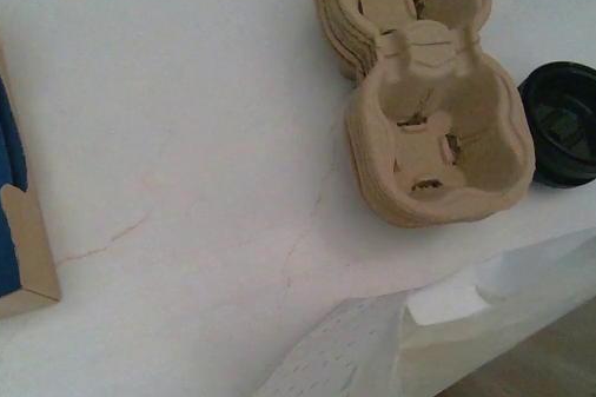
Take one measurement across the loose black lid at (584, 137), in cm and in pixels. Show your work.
True size ≈ 9.0 cm
Endpoints: (572, 62), (592, 180)
Apparent size = sqrt((592 - 572)^2 + (180 - 62)^2) = 120 px
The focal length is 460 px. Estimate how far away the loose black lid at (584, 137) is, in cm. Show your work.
Distance from the camera = focal length * true size / apparent size = 460 * 9.0 / 120 = 34.5 cm
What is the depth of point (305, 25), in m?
0.358
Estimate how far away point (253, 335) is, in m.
0.312
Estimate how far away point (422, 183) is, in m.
0.313
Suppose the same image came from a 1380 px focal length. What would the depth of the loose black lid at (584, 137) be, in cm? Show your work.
Distance from the camera = focal length * true size / apparent size = 1380 * 9.0 / 120 = 103.5 cm
